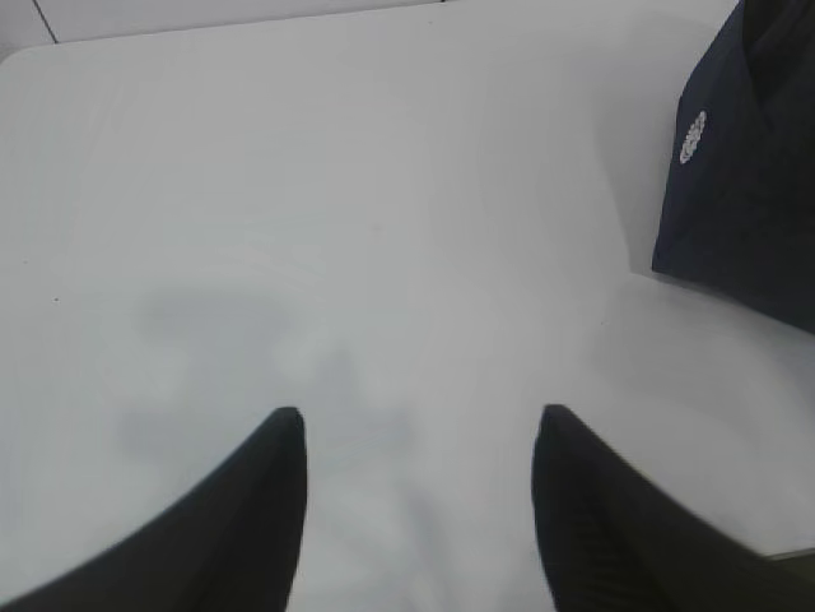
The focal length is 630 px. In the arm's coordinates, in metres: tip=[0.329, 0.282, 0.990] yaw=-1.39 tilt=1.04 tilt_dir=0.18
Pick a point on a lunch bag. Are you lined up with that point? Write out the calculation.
Lunch bag: pixel (745, 166)
Going straight down, the gripper lands: below the image
Offset right in the image ≈ 0.173 m
Offset up in the image ≈ 0.205 m
Image right, in the arm's axes = (cos(yaw), sin(yaw)) = (cos(-1.39), sin(-1.39)) = (0.180, -0.984)
Image up, in the arm's axes = (-sin(yaw), cos(yaw)) = (0.984, 0.180)
Move = offset right · image right + offset up · image up = 0.173 · (0.180, -0.984) + 0.205 · (0.984, 0.180) = (0.233, -0.133) m
New position = tip + move = (0.329, 0.282) + (0.233, -0.133) = (0.562, 0.149) m
Length of the move = √(0.233² + (-0.133)²) = 0.268 m
Lined up (within 0.02 m)? 0.268 ≥ 0.02, so no
